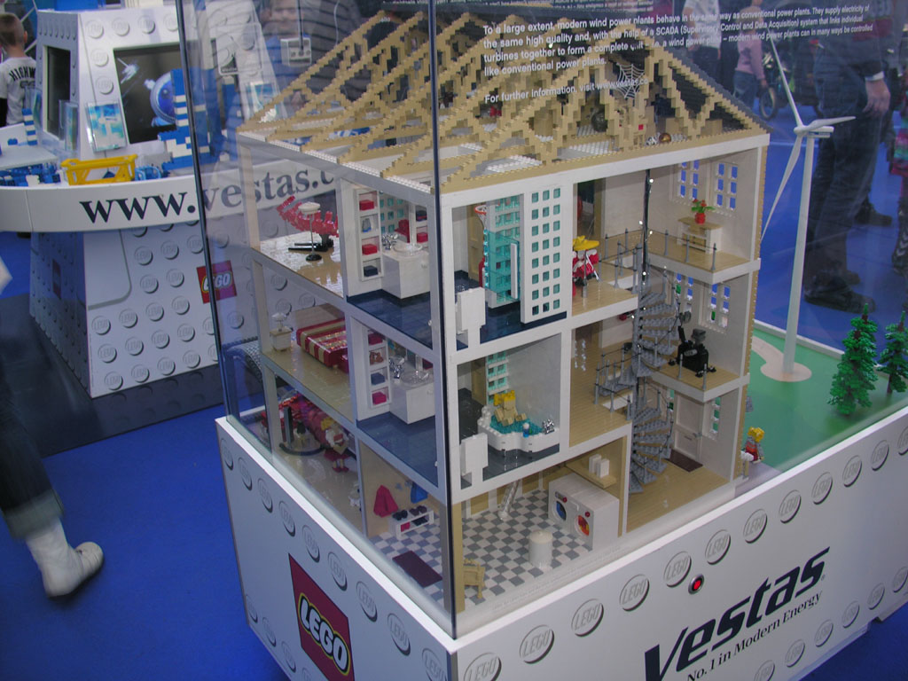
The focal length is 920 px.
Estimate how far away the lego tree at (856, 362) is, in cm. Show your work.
Opposite edges: (866, 308), (839, 414)
Actual span ≈ 19.1 cm
Span in pixels = √((866 − 839)² + (414 − 308)²) = 109 px
Depth = focal length × actual span ÷ span in pixels = 920 × 19.1 ÷ 109 = 161.2 cm
